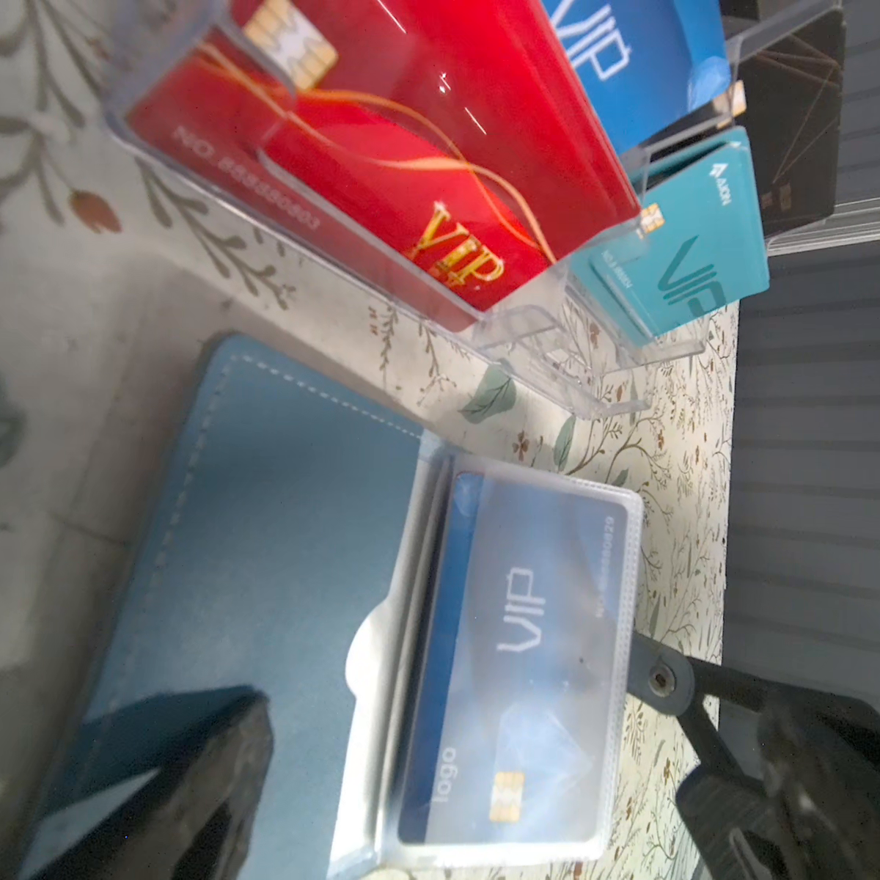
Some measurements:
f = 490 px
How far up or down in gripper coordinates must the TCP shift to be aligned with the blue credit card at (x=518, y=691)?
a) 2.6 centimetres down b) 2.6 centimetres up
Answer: a
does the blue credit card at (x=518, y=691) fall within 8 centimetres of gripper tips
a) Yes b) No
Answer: a
